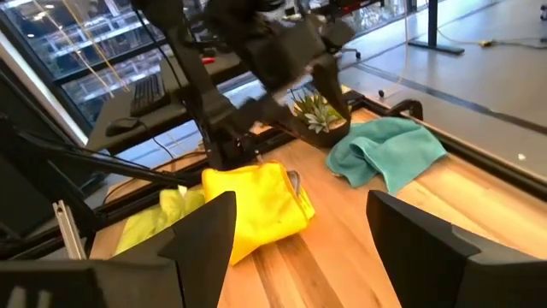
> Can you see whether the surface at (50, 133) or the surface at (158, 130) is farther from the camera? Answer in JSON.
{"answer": "surface at (50, 133)"}
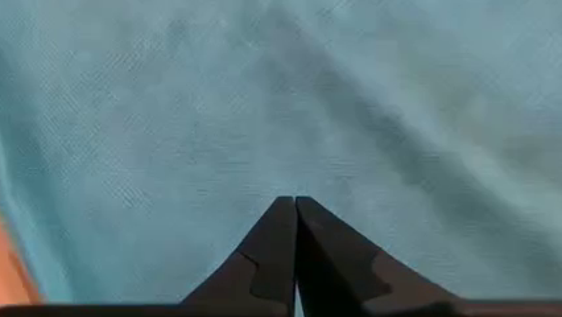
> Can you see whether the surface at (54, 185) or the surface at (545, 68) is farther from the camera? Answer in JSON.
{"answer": "surface at (54, 185)"}
